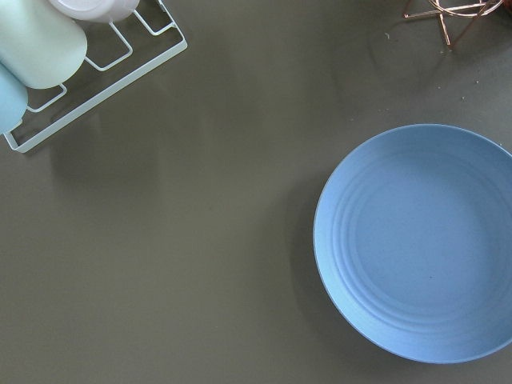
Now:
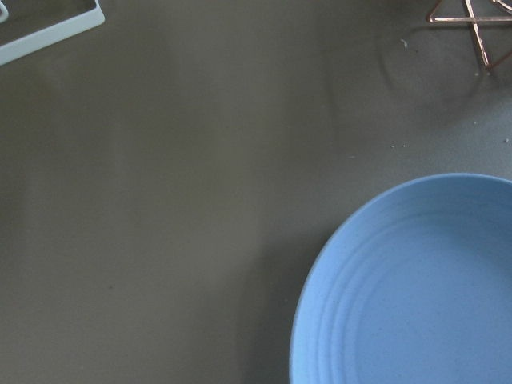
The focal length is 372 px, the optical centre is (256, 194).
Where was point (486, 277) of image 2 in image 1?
[442, 190]
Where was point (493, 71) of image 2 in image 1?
[454, 48]
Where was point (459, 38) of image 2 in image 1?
[428, 27]
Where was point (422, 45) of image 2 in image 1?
[401, 35]
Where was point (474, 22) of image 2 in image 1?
[439, 13]
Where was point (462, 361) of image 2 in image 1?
[425, 242]
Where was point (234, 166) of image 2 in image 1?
[275, 132]
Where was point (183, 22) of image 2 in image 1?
[236, 41]
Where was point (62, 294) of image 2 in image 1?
[184, 214]
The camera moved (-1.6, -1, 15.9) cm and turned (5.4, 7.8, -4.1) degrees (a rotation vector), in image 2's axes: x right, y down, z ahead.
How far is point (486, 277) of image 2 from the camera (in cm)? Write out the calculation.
Same point in image 1: (442, 190)
Lens distortion: small
Without the rotation = (442, 190) rotated by (-5.4, -7.8, 4.1) degrees = (382, 235)
Parallax in x = 382 − 486 = -104 px
Pixels from centre = 382 − 256 = 126 px
Depth = (focal length × move right − pixels from centre × move ahead) / parallax = (372 × (-1.6) − 126 × 15.9) / (-104) = (-595.2 − 2003.4) / (-104) = -2598.6 / (-104) = 25.0 cm
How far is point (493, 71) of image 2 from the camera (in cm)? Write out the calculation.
Same point in image 1: (454, 48)
Lens distortion: small
Without the rotation = (454, 48) rotated by (-5.4, -7.8, 4.1) degrees = (396, 106)
Parallax in x = 396 − 493 = -97 px
Pixels from centre = 396 − 256 = 140 px
Depth = (focal length × move right − pixels from centre × move ahead) / parallax = (372 × (-1.6) − 140 × 15.9) / (-97) = (-595.2 − 2226) / (-97) = -2821.2 / (-97) = 29.1 cm
